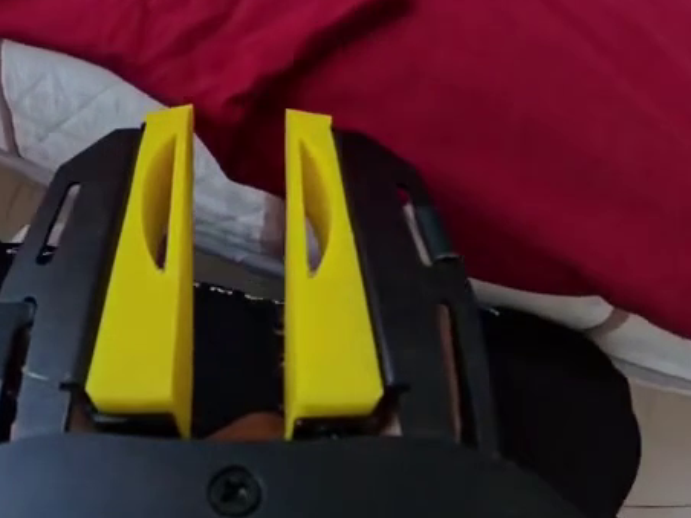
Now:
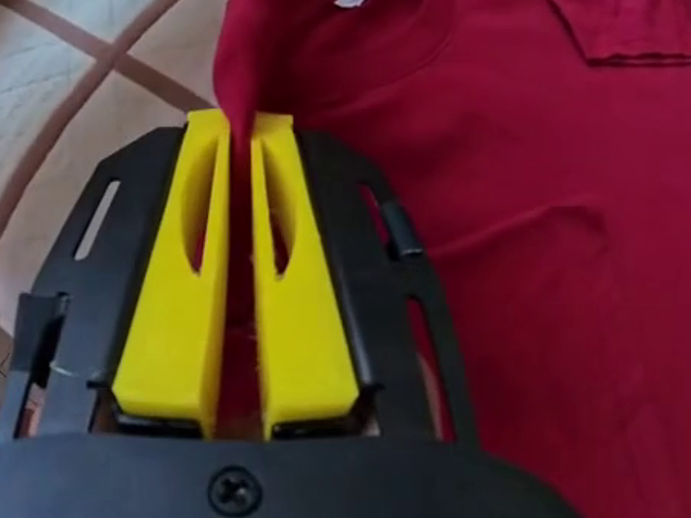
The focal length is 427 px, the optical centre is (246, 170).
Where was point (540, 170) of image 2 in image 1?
out of view
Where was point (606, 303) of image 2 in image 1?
out of view
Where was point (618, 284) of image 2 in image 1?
out of view
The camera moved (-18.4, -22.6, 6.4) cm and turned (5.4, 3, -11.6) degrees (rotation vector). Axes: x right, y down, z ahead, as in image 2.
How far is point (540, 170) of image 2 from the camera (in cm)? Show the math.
Match in image 1: out of view, so can't triangulate
Depth ≈ 20.3 cm
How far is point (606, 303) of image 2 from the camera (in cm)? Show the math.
Match in image 1: out of view, so can't triangulate
Depth ≈ 17.2 cm
